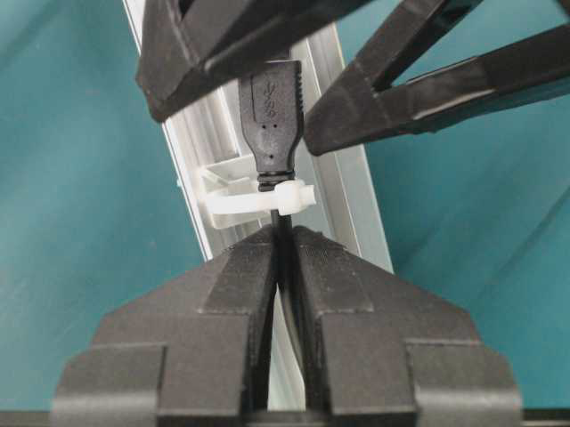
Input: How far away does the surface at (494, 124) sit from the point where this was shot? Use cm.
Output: Around 23.6 centimeters.
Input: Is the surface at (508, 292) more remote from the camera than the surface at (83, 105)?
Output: yes
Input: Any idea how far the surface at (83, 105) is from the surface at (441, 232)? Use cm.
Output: Approximately 14.5 centimeters.
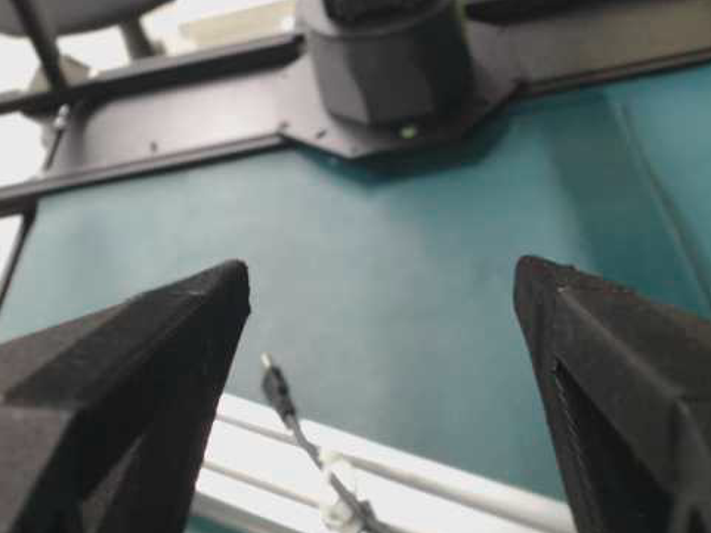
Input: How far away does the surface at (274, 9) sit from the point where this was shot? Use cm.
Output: Around 111.2 centimeters.
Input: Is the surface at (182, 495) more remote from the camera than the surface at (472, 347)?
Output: no
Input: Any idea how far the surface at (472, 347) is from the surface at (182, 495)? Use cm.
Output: Approximately 45.9 centimeters.
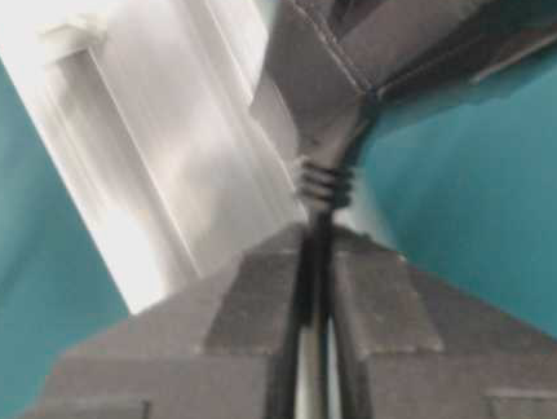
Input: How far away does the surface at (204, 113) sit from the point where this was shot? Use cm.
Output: Around 19.4 centimeters.
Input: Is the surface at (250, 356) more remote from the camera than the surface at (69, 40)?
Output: no
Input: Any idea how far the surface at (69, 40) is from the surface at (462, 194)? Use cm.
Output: Approximately 10.7 centimeters.
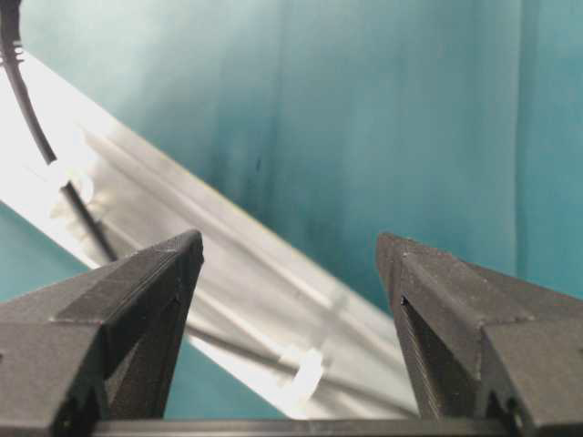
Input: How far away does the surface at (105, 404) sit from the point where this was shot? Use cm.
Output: Around 9.5 centimeters.
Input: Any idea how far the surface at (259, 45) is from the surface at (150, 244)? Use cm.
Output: Approximately 12.6 centimeters.
